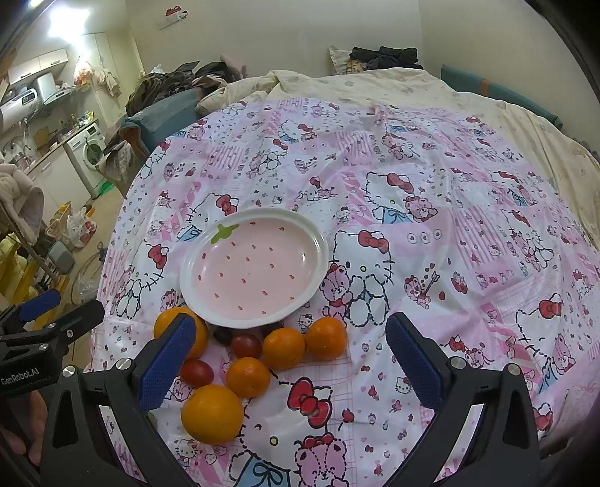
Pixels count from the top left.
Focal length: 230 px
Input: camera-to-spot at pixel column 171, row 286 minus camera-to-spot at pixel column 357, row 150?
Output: -6.4 in.
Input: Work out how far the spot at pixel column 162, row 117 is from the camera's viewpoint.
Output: 19.4 in.
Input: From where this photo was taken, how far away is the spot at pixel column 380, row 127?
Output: 18.8 in.
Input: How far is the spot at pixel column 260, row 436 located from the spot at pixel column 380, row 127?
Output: 24.4 in.
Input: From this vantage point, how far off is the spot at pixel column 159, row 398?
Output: 2.5 in.
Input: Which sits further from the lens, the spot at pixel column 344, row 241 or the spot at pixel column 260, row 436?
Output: The spot at pixel column 344, row 241.
